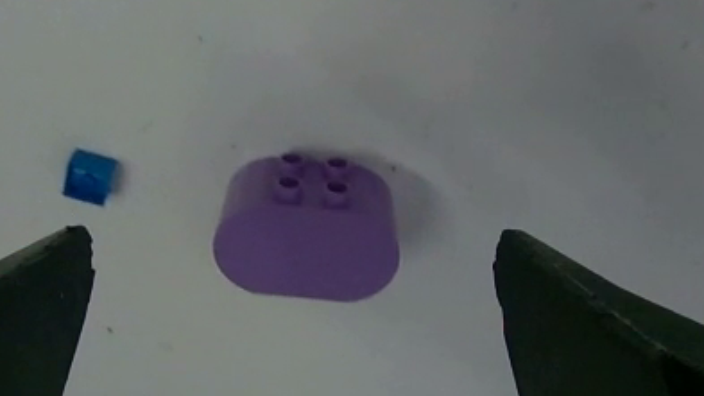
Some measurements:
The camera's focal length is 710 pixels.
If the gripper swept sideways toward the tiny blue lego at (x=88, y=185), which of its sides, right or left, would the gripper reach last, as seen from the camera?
left
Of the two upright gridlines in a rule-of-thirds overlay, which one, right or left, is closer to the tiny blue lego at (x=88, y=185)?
left
